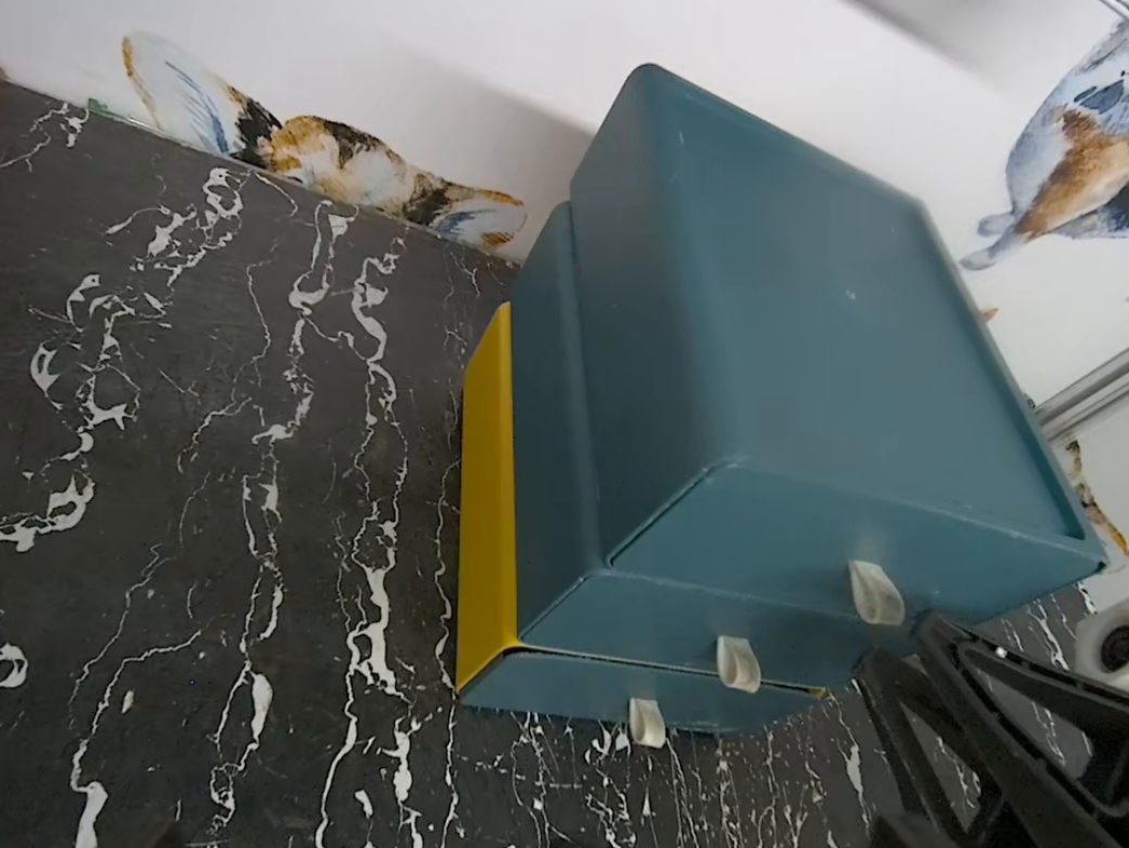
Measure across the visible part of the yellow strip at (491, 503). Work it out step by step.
Real size ≈ 19.3 cm
Edge pixels: (487, 664), (497, 310)
Apparent size = √((497 - 487)² + (664 - 310)²) = 354 px
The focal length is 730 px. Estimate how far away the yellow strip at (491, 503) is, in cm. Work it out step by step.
Depth = focal length · real size / apparent size = 730 · 19.3 / 354 = 39.8 cm
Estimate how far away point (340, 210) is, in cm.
52.0
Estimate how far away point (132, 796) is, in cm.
29.3
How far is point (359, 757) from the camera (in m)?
0.339
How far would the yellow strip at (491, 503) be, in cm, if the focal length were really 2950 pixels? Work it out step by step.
Depth = focal length · real size / apparent size = 2950 · 19.3 / 354 = 160.8 cm
